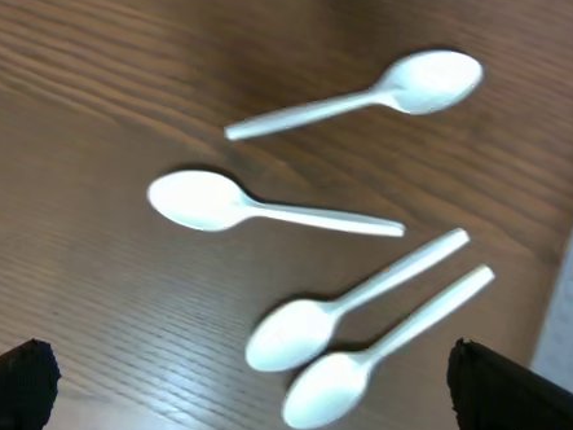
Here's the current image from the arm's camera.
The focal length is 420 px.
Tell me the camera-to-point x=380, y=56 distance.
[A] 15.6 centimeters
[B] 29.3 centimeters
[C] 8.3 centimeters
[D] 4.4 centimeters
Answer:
B
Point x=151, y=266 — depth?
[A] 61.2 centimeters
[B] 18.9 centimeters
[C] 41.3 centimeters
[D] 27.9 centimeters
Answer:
D
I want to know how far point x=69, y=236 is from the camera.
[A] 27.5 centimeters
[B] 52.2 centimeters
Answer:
A
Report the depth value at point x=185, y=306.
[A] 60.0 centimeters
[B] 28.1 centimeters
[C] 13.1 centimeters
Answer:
B
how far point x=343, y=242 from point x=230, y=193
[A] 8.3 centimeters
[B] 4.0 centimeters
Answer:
A
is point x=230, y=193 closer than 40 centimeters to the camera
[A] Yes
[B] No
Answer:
A
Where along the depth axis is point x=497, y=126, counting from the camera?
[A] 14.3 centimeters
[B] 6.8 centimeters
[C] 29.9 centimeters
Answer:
C
